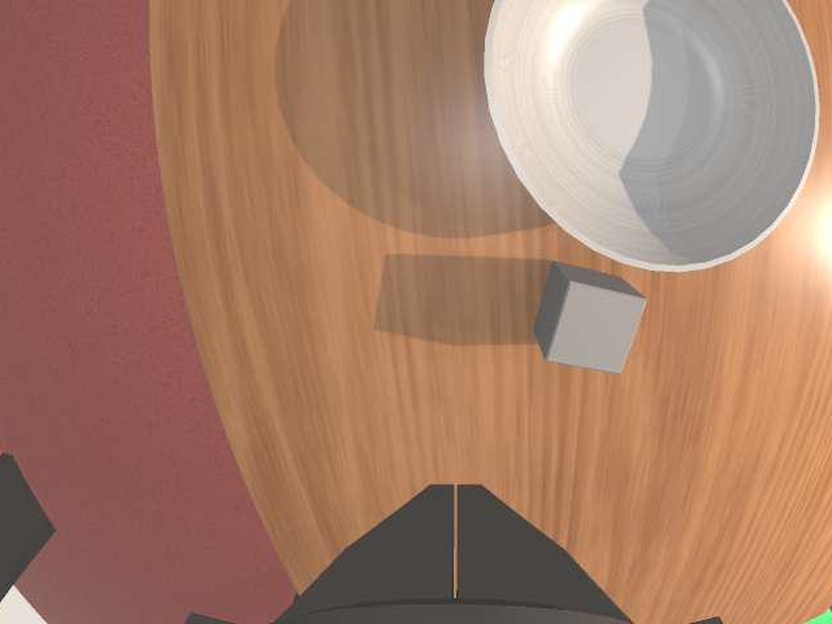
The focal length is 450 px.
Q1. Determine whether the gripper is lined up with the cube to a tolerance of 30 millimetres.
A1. no

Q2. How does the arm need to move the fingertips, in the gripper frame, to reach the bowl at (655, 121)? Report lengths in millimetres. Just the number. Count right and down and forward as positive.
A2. [+100, -107, +130]

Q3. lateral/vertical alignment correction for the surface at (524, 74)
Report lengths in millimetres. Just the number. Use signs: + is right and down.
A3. [+30, -121]

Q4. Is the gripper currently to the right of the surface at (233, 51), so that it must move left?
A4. yes

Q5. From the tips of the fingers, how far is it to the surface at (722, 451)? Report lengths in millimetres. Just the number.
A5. 261

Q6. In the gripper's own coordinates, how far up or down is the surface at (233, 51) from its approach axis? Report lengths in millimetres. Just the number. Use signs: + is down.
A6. -149

